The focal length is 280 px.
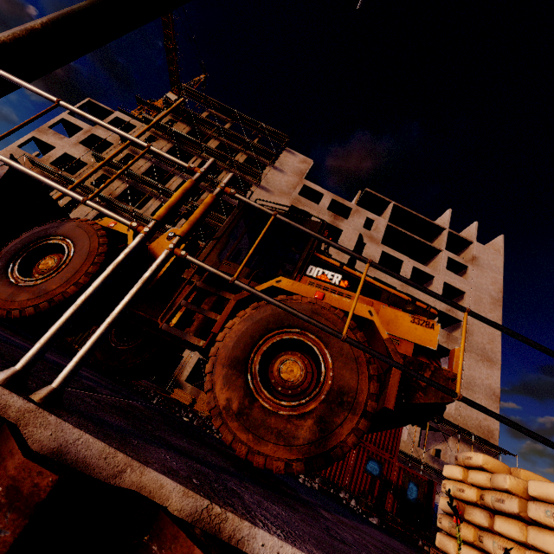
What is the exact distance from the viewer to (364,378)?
2914 millimetres

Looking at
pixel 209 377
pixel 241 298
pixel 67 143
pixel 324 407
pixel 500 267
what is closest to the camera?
pixel 324 407

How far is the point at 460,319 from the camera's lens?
3042 cm

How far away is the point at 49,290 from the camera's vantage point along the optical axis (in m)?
3.84

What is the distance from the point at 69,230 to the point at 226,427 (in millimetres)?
4022

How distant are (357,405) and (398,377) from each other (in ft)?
2.07

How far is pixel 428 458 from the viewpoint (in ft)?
76.7

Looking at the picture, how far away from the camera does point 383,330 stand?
339cm

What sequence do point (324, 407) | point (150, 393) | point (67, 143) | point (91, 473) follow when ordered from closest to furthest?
point (91, 473) → point (324, 407) → point (150, 393) → point (67, 143)

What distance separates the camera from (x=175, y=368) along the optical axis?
74.1 feet

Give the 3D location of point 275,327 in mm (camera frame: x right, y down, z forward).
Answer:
(-15, 603, 3299)

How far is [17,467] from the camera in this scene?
0.64 meters

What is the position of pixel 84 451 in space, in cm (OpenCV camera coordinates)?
(-62, 57, 90)

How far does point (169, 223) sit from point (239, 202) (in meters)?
31.0

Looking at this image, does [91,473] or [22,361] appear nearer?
[91,473]

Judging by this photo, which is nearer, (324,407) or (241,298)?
(324,407)

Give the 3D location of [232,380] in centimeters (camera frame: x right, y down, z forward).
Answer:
(-48, 111, 298)

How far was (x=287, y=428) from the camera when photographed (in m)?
2.70

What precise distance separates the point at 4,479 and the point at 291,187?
117ft

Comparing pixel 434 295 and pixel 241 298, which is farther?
pixel 241 298

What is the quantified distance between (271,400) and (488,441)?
30.1 m

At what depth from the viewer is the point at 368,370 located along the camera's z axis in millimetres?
2959

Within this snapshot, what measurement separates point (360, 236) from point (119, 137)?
36844 mm
